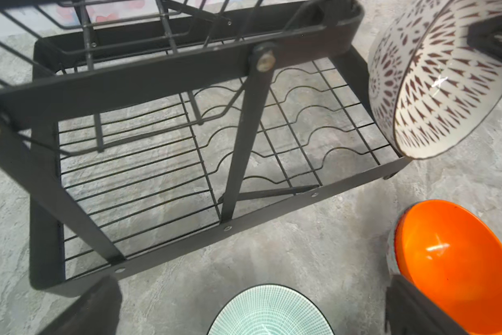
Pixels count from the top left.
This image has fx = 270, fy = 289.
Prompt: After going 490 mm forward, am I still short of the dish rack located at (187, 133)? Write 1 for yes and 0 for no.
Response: 0

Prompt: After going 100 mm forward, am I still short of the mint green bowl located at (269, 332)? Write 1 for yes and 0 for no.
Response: 0

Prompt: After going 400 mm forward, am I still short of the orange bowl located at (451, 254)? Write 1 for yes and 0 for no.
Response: 0

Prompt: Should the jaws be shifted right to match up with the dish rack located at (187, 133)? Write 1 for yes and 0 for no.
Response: 0

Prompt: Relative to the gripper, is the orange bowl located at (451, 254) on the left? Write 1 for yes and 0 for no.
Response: 0

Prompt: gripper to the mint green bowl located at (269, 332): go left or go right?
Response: Right, that's it.

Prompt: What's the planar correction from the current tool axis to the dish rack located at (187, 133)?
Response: Move 85 mm left and 80 mm down.

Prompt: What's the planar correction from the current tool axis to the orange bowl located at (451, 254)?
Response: Move 216 mm right and 153 mm down.

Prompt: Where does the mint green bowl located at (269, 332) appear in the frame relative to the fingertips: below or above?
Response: In the frame, the mint green bowl located at (269, 332) is below the fingertips.

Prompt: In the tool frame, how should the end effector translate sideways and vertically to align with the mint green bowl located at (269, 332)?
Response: Shift 16 mm right and 179 mm down.

